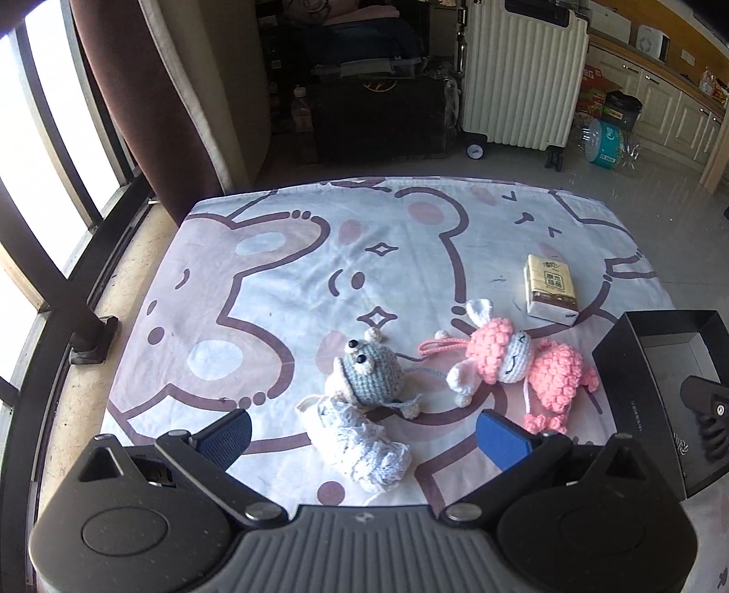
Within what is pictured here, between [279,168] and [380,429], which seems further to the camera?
[279,168]

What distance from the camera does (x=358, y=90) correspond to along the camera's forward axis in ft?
2.20

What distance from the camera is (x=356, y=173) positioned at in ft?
2.63

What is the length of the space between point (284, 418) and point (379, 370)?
94mm

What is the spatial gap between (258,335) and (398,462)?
0.19 meters

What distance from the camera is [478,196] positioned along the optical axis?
439 millimetres

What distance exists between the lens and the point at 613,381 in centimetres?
25.5

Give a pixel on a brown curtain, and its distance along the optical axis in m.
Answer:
(132,101), 0.286 m

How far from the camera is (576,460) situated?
0.08 metres

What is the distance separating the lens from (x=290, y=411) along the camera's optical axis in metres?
0.28

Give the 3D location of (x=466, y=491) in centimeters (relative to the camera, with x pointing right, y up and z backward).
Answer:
(7.9, -12.1, -23.0)

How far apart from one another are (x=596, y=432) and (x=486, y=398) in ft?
0.38

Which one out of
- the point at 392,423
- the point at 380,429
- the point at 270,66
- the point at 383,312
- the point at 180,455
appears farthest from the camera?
the point at 270,66

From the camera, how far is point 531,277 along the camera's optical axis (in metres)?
0.32

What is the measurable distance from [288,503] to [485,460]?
15.7cm

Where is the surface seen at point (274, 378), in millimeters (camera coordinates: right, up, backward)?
(-78, -40, -295)

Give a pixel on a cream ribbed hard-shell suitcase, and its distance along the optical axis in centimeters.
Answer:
(524, 73), 63.0 centimeters

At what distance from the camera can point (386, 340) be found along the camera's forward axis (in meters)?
0.31

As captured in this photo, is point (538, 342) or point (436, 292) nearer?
point (538, 342)
